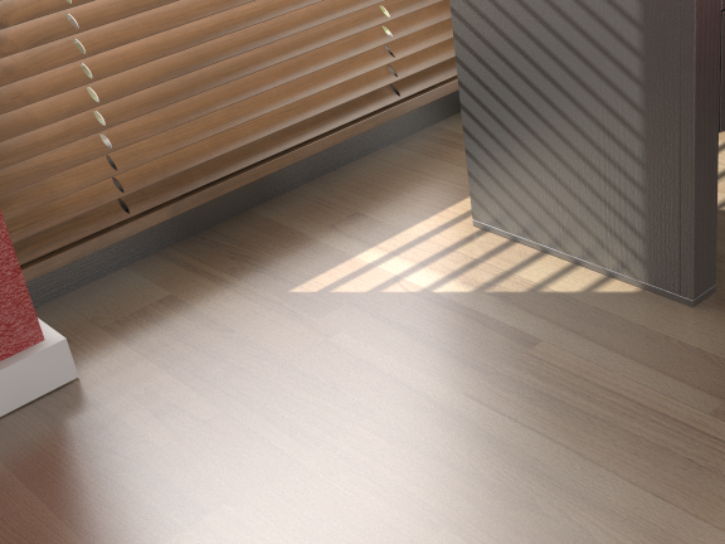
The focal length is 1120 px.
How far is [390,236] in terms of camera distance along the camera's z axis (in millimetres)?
1701

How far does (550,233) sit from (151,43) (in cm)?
63

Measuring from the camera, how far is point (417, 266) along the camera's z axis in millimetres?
1606

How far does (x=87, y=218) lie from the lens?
164cm

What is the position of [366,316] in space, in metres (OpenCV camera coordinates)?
(0.01, 0.06, 1.50)

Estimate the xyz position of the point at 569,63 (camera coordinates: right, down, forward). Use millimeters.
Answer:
(261, -262, 1401)

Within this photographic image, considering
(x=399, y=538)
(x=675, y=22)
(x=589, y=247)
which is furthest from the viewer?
(x=589, y=247)

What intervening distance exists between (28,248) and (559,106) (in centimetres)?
76

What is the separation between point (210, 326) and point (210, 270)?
17 cm

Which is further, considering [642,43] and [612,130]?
[612,130]

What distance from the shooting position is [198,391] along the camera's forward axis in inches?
55.4

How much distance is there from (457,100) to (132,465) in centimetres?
106

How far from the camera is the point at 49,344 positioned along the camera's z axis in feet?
4.71

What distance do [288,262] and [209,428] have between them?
403 millimetres

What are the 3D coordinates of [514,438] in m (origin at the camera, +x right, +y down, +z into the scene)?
(0.17, 0.19, 1.23)

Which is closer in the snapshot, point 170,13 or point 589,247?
point 589,247

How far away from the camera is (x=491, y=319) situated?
1453 millimetres

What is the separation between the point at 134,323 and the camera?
1.58 m

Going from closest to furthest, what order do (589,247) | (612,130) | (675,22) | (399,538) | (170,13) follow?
(399,538)
(675,22)
(612,130)
(589,247)
(170,13)

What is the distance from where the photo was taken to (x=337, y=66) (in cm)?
186

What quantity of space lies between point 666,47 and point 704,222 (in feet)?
0.75

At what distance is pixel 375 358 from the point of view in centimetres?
141

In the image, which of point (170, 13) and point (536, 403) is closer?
point (536, 403)
